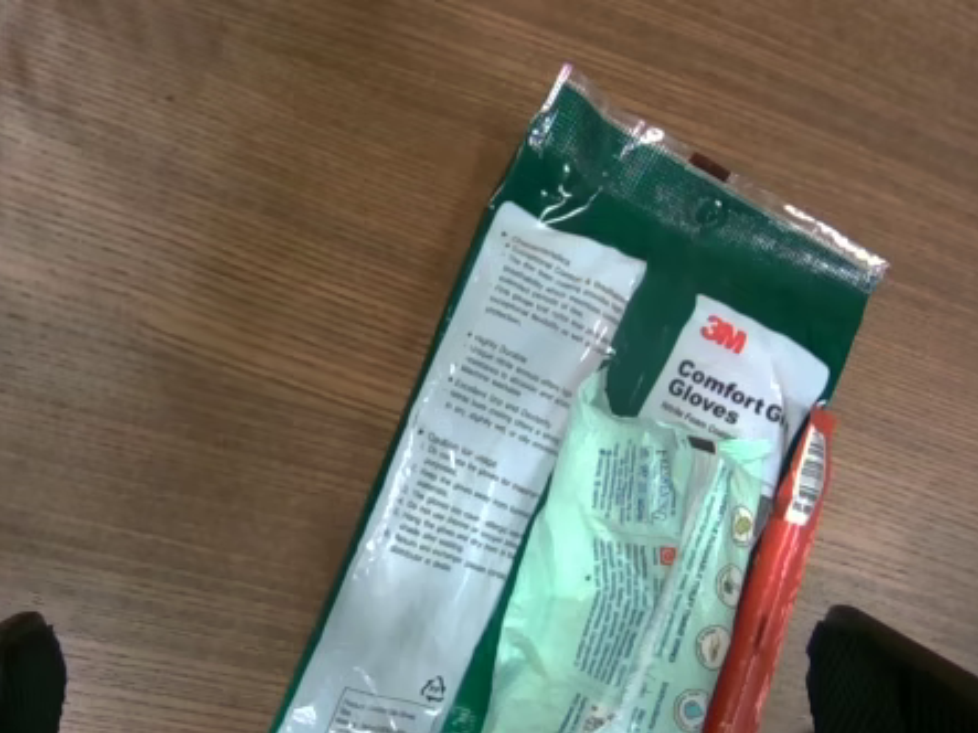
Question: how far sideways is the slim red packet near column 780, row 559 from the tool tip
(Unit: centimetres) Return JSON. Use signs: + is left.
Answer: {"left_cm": -11.4}

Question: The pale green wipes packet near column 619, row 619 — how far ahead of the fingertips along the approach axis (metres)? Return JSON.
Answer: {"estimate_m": 0.082}

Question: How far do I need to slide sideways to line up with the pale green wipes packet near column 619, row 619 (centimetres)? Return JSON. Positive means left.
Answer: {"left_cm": -5.1}

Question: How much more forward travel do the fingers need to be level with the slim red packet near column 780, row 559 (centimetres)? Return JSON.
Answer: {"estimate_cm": 11.8}

